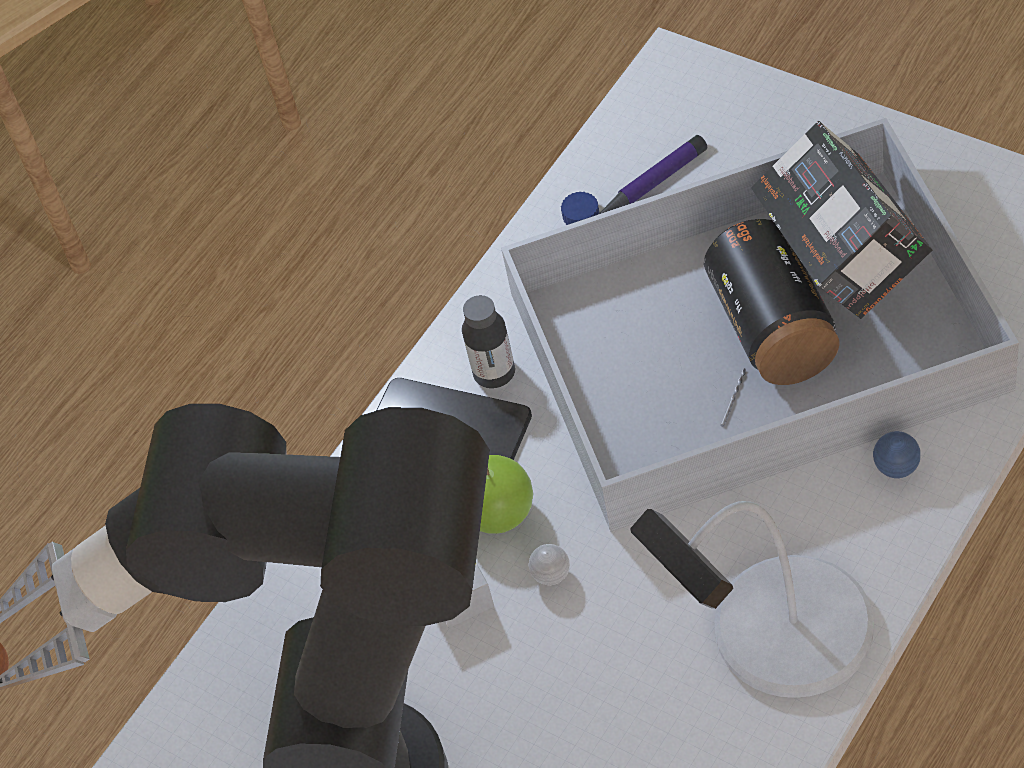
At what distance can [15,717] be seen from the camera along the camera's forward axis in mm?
2862

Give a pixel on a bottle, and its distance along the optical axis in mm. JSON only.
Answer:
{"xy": [487, 343], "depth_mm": 2150}

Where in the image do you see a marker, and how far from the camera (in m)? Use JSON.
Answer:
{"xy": [658, 173], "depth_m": 2.315}

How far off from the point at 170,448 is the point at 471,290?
59.5 centimetres

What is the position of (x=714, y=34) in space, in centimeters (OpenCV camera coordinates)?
(30.0, -51.8, 338.4)

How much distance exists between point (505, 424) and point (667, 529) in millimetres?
407

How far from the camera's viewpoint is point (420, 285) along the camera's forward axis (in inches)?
125.22

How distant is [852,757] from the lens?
267.4 cm

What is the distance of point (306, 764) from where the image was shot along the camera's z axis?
1.818 meters

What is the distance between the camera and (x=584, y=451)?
2.078 metres

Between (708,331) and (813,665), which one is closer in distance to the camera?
(813,665)

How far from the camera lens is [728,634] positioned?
199.3 centimetres

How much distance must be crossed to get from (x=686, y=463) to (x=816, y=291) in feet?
0.731

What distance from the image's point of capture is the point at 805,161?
217.7 cm

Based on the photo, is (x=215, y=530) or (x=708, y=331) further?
(x=708, y=331)

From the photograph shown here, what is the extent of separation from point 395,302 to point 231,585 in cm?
144.0

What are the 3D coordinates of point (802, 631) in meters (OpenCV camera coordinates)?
(0.252, 0.215, 1.985)

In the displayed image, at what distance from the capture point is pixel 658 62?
95.58 inches

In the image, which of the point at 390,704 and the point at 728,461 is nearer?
the point at 390,704
